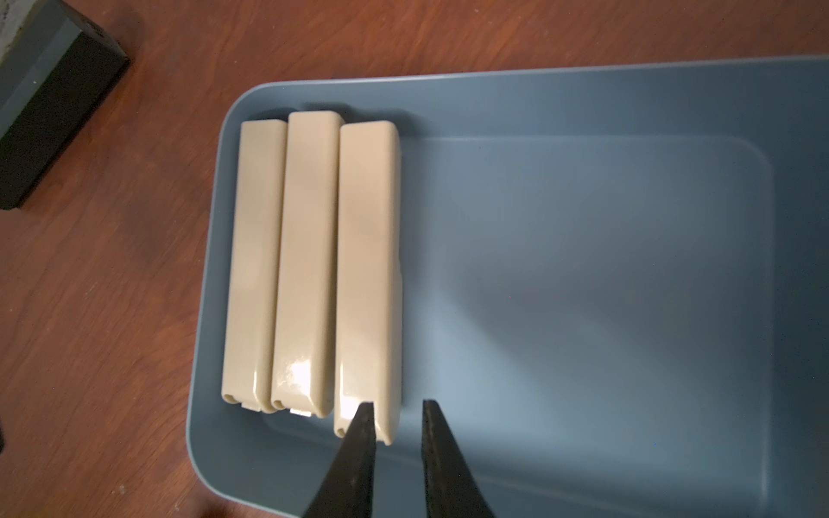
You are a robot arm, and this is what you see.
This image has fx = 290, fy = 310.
<question>How should the blue tray at 614,220 be displaced, using the camera's left/right, up/down and forward/back directions, so that it sits where the beige bar at 260,177 is? Report lengths in metres.</question>
<answer>Left 0.177 m; up 0.020 m; forward 0.001 m</answer>
<question>Looking at this image, is the beige bar too wide for a gripper whose fingers open to 0.059 m? True or false?</question>
<answer>False</answer>
